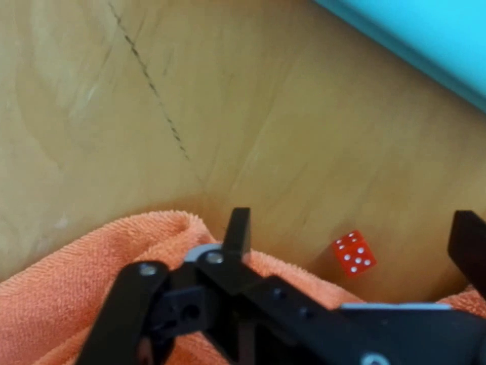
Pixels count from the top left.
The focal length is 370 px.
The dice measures 1.7 centimetres across.
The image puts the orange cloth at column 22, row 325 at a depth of 18.0 centimetres.
